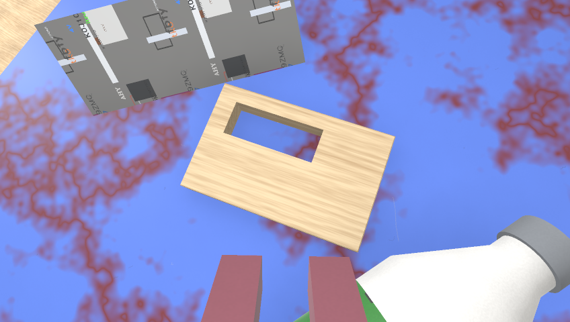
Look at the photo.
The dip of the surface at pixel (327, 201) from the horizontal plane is 0 degrees.
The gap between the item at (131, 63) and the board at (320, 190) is 0.7 cm.
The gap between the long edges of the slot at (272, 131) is 2.0 cm.
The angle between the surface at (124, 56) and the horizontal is 53 degrees.
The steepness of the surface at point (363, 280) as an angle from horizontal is 79 degrees.
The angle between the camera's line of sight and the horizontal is 75 degrees.
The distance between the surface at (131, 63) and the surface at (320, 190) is 13.4 cm.
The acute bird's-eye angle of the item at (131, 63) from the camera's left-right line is 13 degrees.
